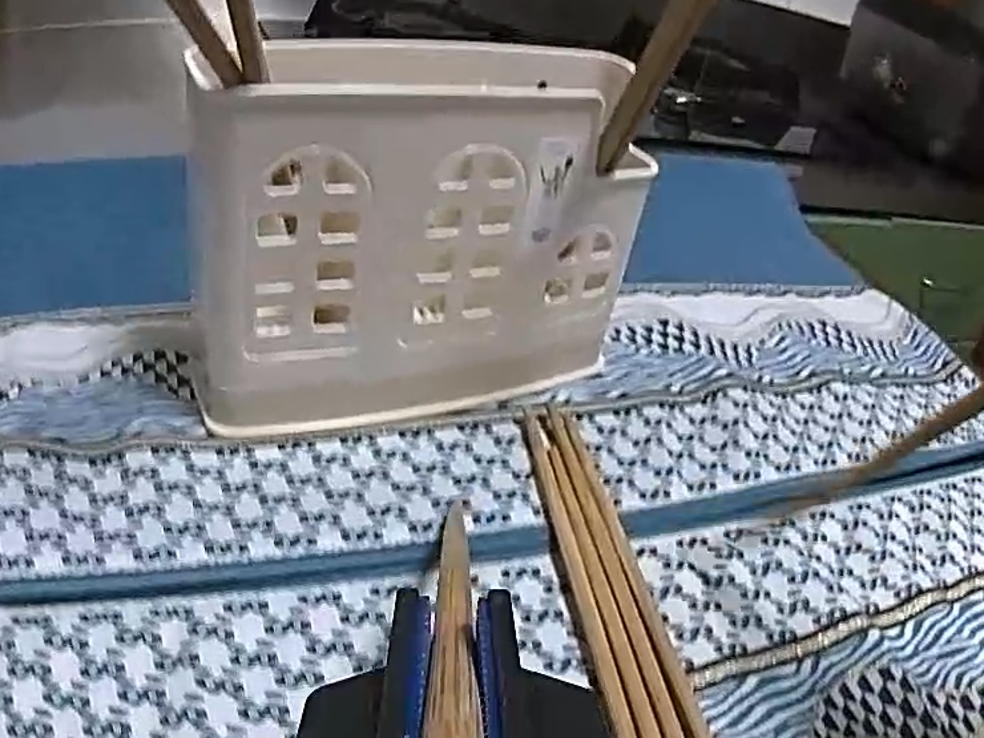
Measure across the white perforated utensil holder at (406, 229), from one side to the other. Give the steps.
True span ≈ 15.7 cm
Edge pixels: (418, 41), (429, 412)
Span in the image = √((429 - 418)² + (412 - 41)²) = 371 px
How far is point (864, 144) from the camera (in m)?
1.018
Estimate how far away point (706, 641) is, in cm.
28.0
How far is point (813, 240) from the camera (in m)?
0.584
